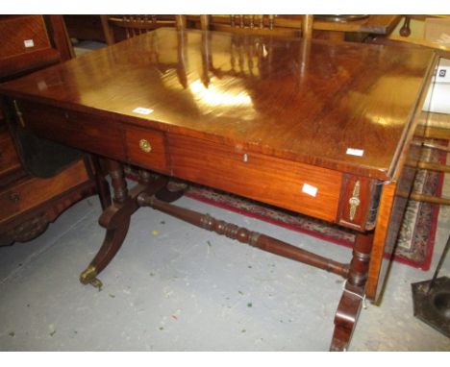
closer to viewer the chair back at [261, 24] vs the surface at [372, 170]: the surface at [372, 170]
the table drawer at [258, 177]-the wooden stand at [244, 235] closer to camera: the table drawer
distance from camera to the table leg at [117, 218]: 181 cm
